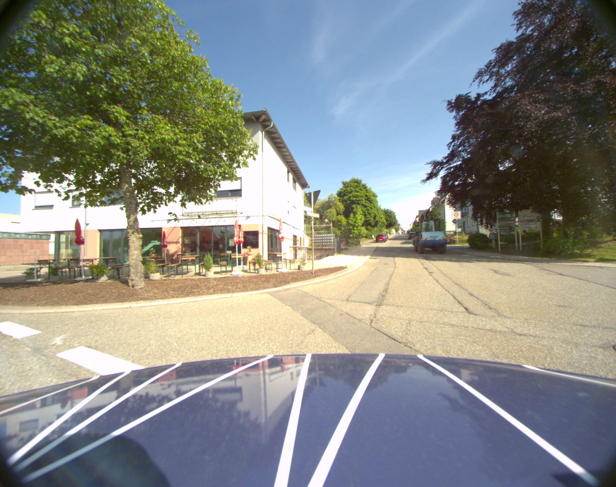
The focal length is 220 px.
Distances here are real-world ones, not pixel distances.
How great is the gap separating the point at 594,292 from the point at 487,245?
1293 centimetres

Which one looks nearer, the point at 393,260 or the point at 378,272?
the point at 378,272

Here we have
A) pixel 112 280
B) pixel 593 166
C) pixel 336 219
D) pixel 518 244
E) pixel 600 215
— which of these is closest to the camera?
pixel 112 280

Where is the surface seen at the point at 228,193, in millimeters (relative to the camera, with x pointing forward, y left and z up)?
(13259, 4935, 3175)

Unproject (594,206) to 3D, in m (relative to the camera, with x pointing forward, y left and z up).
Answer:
(10.70, -14.14, 1.95)

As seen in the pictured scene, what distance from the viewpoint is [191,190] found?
807 centimetres

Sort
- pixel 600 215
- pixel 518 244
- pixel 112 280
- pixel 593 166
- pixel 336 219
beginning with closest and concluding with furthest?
1. pixel 112 280
2. pixel 593 166
3. pixel 600 215
4. pixel 518 244
5. pixel 336 219

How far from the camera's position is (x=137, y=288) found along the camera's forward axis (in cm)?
646

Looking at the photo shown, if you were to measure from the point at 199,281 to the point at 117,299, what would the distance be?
2356 millimetres

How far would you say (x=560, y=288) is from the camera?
5990mm

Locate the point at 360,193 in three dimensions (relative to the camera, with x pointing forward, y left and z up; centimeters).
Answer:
(3409, -804, 824)

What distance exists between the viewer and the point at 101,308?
18.4 ft

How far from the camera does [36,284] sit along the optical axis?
8099mm

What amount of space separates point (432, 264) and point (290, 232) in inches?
468

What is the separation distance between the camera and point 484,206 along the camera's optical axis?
16.3 m

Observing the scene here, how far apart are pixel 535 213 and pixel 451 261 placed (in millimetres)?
7920

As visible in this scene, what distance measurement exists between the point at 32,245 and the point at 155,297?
3140cm

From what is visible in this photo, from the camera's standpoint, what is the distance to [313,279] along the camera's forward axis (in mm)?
8513

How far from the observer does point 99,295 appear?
6.32m

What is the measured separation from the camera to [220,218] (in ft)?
43.4

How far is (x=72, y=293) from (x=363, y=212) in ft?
109

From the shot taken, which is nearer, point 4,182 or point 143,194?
point 4,182
